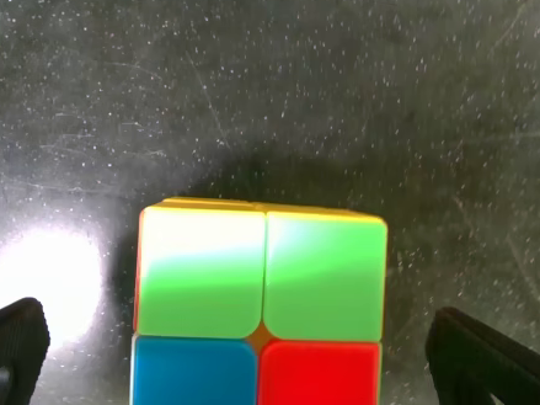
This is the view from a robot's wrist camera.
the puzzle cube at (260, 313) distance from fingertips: 2 cm.
